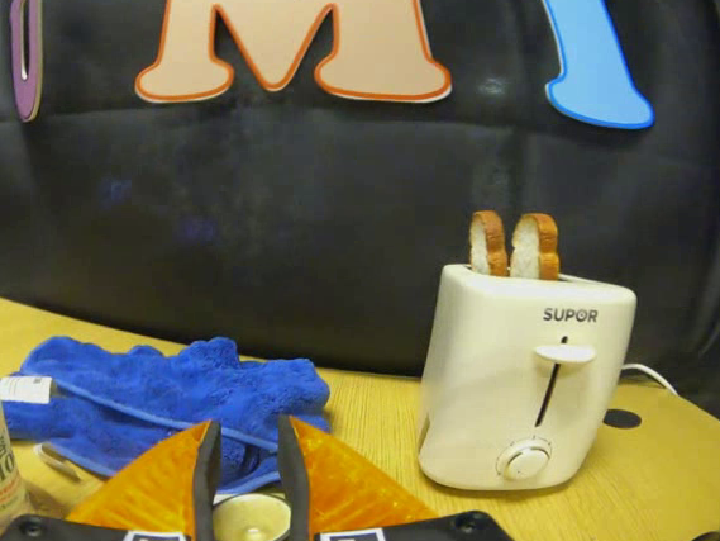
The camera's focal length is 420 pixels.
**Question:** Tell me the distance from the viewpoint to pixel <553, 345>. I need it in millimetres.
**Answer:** Approx. 220 mm.

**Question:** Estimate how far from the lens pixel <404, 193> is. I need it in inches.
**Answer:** Approx. 17 in.

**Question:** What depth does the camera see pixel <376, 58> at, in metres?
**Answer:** Approx. 0.41 m.

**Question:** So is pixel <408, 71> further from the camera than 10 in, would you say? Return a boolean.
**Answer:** True

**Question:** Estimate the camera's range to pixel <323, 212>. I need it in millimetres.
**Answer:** Approx. 451 mm.

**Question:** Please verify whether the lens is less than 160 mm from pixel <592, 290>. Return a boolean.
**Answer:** False

